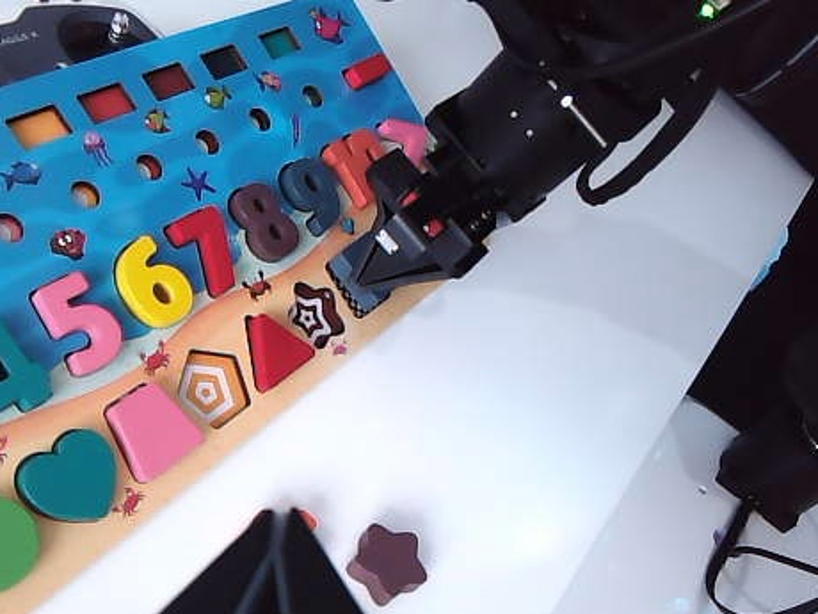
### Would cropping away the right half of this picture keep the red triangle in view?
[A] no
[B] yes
B

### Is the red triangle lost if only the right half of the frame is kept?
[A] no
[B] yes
B

